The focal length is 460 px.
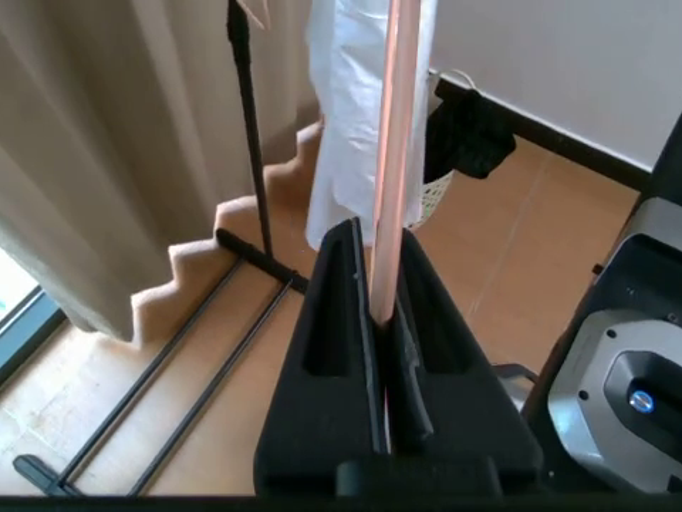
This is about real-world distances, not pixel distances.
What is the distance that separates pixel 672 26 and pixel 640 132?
35.0cm

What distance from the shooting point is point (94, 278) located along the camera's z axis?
1034 millimetres

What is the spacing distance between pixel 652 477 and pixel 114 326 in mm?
1122

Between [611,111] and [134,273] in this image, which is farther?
[611,111]

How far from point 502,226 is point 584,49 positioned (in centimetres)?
58.9

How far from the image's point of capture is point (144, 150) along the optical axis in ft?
3.24

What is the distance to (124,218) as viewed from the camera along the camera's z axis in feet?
3.37

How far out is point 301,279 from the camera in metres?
1.33

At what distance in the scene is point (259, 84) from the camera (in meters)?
1.20

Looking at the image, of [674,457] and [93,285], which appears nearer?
[674,457]

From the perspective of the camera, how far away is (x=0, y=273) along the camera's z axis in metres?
1.16

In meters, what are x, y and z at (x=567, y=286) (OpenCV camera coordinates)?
(0.696, 0.093, 1.429)

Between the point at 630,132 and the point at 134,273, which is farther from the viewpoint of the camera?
the point at 630,132

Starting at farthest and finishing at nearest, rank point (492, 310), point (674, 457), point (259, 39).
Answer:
point (492, 310) > point (259, 39) > point (674, 457)

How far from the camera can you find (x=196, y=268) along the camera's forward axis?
136.9 cm

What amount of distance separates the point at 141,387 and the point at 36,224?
0.55 m

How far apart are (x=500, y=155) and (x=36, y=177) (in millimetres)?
1061

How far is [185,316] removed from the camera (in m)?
1.30

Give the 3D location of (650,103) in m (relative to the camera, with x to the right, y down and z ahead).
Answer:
(0.955, -0.472, 1.438)

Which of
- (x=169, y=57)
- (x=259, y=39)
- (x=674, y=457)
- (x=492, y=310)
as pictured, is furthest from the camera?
(x=492, y=310)

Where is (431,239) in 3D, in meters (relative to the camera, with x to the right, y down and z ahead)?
(0.289, -0.053, 1.486)

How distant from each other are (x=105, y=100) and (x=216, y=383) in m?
0.72

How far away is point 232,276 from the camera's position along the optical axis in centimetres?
136.1
